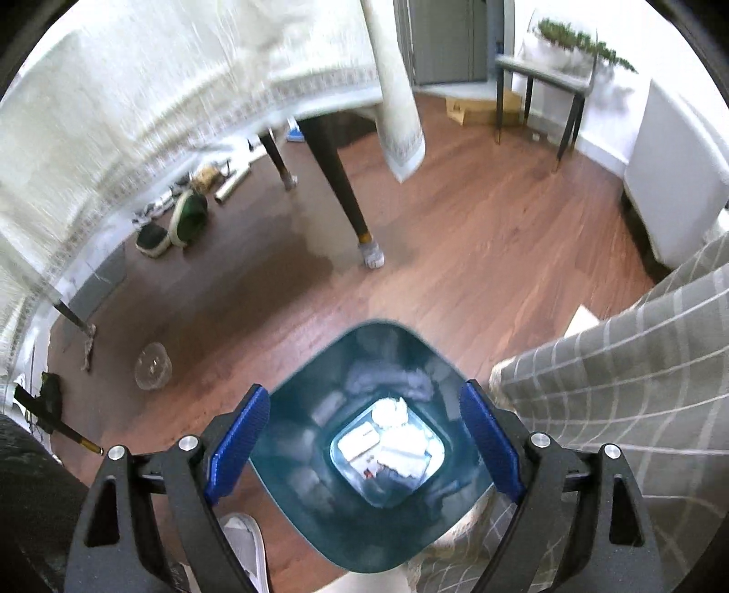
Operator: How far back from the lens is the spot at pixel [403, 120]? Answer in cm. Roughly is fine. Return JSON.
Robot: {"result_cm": 35}
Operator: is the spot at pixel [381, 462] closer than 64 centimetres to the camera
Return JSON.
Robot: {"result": true}
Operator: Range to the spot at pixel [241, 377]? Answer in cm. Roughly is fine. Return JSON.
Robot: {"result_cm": 60}
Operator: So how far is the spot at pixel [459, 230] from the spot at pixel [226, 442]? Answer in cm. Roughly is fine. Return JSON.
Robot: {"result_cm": 79}
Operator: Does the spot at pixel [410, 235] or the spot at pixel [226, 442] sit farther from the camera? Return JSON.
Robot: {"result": "spot at pixel [410, 235]"}
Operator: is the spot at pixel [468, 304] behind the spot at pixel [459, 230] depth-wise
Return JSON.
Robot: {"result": false}
